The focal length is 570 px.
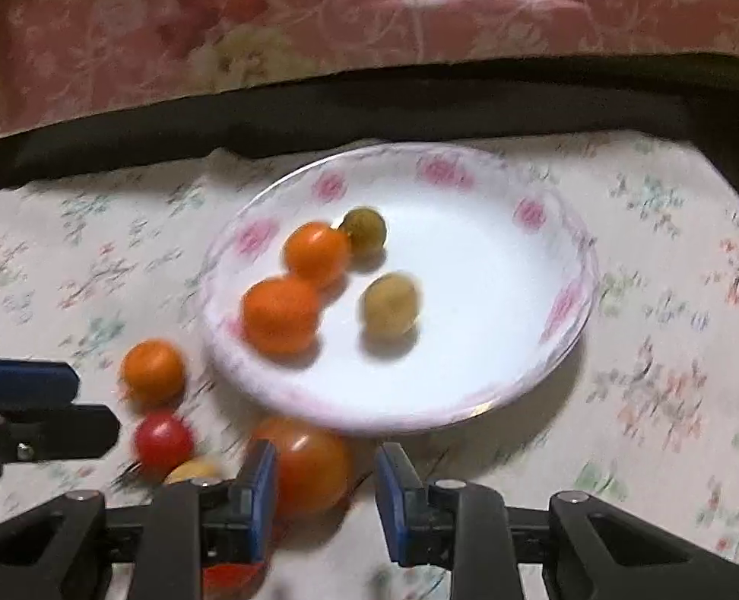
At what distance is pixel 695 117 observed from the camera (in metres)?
0.331

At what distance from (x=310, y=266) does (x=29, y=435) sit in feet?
0.521

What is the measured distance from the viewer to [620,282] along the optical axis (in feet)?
0.896

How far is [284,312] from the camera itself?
0.241 meters

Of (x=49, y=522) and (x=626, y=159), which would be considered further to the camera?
(x=626, y=159)

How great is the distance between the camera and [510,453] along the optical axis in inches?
8.67

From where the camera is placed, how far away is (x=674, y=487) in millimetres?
199

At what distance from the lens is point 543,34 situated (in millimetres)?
309

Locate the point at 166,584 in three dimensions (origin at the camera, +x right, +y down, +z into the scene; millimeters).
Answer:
(-25, 36, 62)

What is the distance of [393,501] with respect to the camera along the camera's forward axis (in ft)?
0.362

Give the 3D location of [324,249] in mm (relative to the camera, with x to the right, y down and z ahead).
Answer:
(-21, -24, 270)

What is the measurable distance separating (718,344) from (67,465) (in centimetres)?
32.2

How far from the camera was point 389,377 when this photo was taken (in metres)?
0.246

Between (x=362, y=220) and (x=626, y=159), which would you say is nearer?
(x=362, y=220)

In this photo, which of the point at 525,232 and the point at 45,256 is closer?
the point at 525,232

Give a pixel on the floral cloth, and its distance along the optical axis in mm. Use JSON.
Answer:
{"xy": [698, 374], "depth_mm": 230}

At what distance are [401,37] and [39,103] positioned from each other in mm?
287

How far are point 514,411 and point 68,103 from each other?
382 mm
